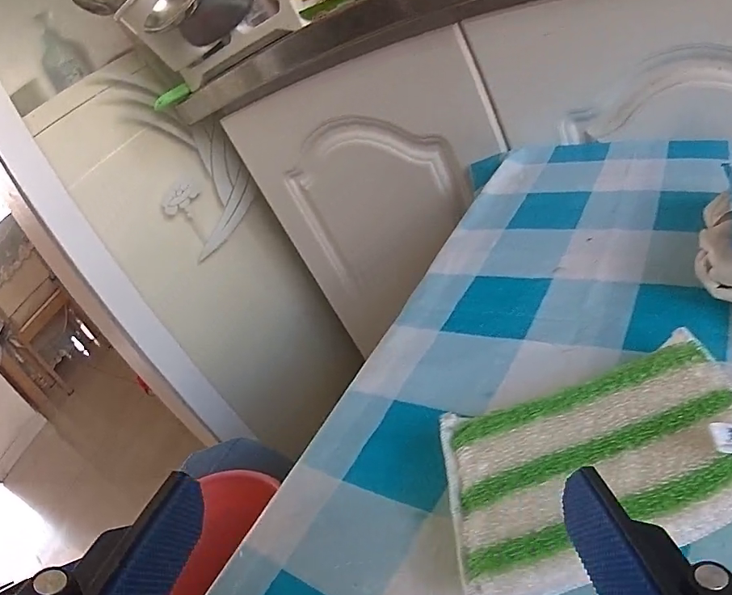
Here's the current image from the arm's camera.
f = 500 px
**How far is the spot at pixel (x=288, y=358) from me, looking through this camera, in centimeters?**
around 90.2 centimeters

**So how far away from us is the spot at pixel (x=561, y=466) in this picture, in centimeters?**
around 17.1 centimeters

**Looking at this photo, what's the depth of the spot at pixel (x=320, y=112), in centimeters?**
around 58.2 centimeters

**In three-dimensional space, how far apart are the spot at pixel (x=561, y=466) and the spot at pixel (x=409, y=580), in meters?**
around 0.081 meters

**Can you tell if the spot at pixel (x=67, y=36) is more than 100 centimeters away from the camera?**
nope

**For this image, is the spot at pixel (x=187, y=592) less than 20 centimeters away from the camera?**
nope

